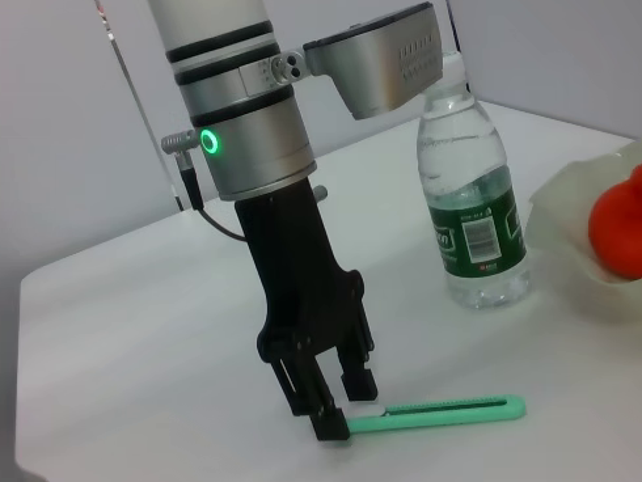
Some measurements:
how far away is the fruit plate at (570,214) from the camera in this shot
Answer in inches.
22.4 in.
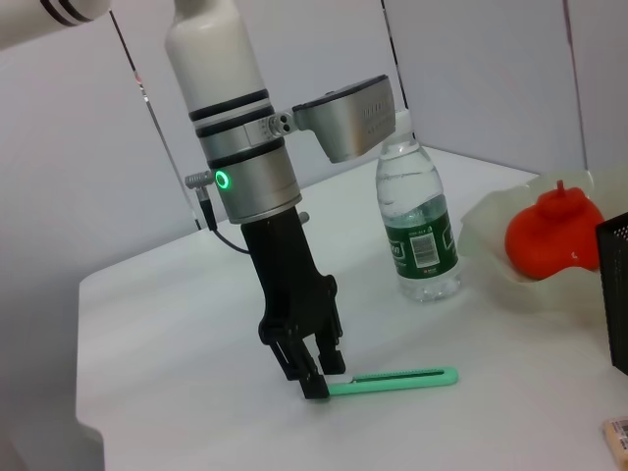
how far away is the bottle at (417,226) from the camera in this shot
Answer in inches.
20.7 in.
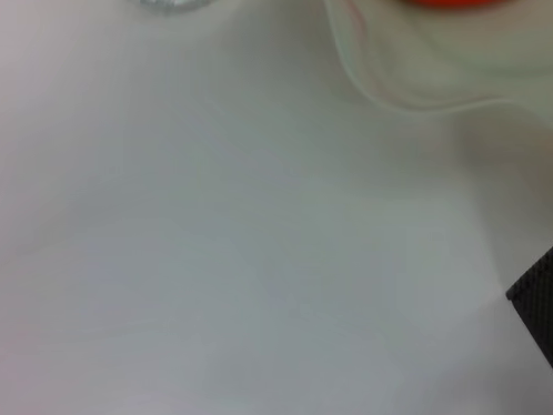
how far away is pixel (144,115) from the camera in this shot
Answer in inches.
10.1 in.
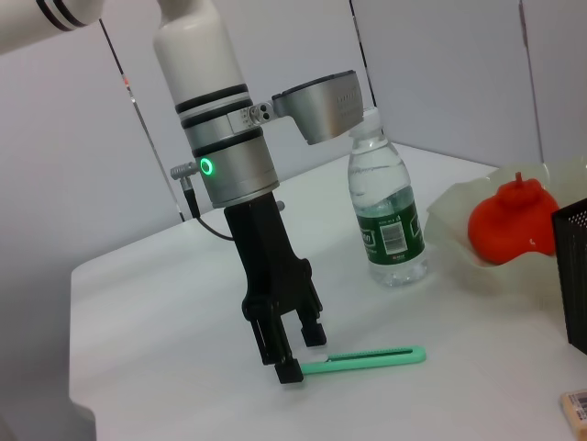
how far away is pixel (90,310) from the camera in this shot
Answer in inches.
29.1 in.
